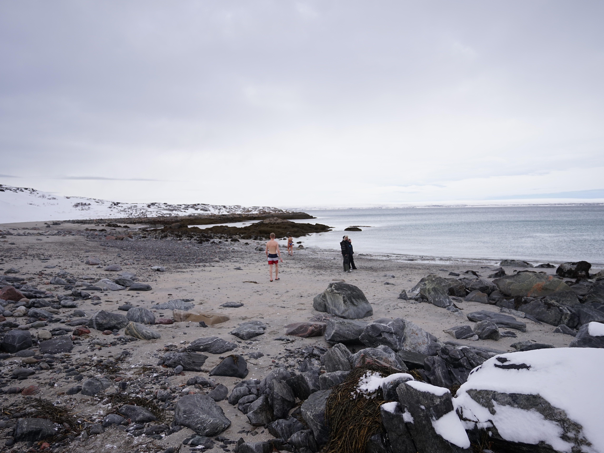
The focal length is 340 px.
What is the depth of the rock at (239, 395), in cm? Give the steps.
Endpoints: (228, 401), (248, 387)
Real size ≈ 23.8 cm
Apparent size = √((248 - 228)² + (401 - 387)²) = 24 px
Depth = focal length · real size / apparent size = 340 · 23.8 / 24 = 337.2 cm
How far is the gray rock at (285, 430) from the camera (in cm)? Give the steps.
Endpoints: (272, 435), (296, 419)
Real size ≈ 23.7 cm
Apparent size = √((296 - 272)² + (435 - 419)²) = 29 px
Depth = focal length · real size / apparent size = 340 · 23.7 / 29 = 277.9 cm
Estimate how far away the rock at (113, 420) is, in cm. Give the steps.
Endpoints: (102, 423), (124, 419)
Real size ≈ 21.5 cm
Apparent size = √((124 - 102)² + (423 - 419)²) = 22 px
Depth = focal length · real size / apparent size = 340 · 21.5 / 22 = 332.3 cm
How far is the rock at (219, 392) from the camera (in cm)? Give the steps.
Endpoints: (212, 398), (226, 387)
Real size ≈ 17.7 cm
Apparent size = √((226 - 212)² + (398 - 387)²) = 18 px
Depth = focal length · real size / apparent size = 340 · 17.7 / 18 = 334.3 cm
